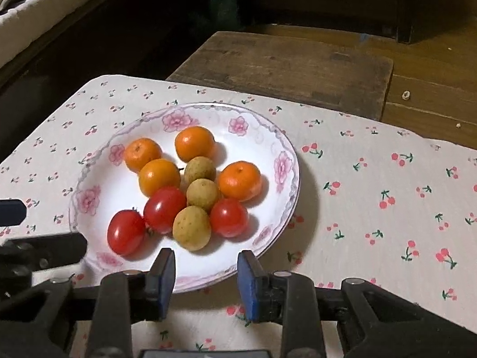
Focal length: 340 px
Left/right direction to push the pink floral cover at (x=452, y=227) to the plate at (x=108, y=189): left.
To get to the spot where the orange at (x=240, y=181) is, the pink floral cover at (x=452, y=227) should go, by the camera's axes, 7 inches to the left, 1 inch up and 2 inches forward.
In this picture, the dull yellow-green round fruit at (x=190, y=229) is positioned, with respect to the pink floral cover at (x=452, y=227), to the left.
